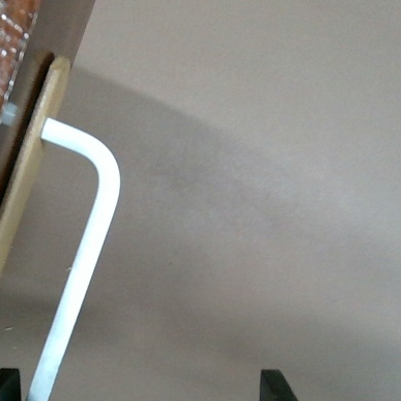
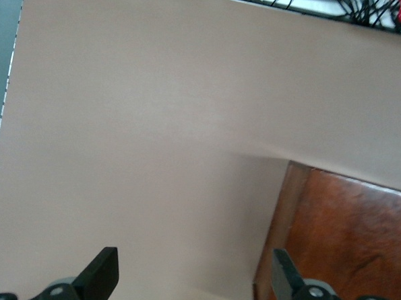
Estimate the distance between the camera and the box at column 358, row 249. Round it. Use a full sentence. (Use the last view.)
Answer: The depth at the box at column 358, row 249 is 45 cm.
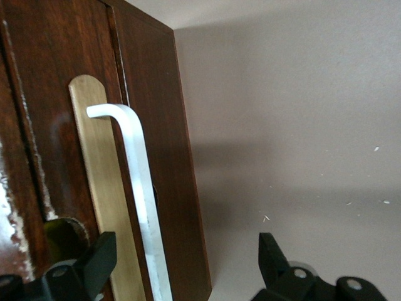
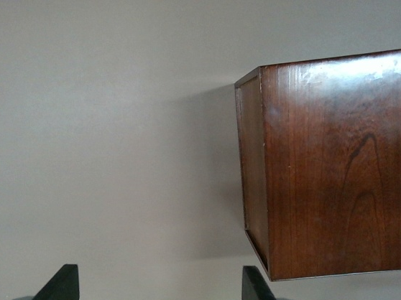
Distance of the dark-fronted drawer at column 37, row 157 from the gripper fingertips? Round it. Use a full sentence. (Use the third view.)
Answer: The dark-fronted drawer at column 37, row 157 lies roughly 10 cm from the fingertips.
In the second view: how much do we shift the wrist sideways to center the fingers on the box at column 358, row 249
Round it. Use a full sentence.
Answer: The sideways correction needed to align the end effector with the box at column 358, row 249 is 26 cm right.
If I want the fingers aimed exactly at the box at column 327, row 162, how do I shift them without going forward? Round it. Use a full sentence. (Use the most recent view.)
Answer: Along its own axes, the gripper should go toward the box at column 327, row 162 by 24 cm right and 6 cm up.
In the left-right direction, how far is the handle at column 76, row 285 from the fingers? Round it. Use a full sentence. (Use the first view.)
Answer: The horizontal offset in the image from the tool tip to the handle at column 76, row 285 is 2 cm left.
